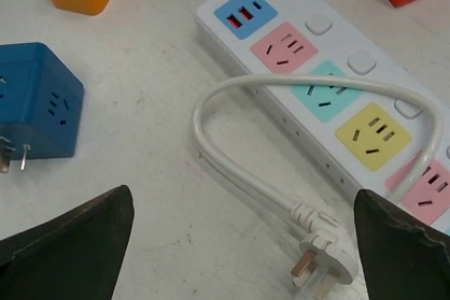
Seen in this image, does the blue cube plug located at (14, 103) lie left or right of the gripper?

left

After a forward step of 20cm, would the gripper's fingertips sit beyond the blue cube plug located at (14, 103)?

Yes.

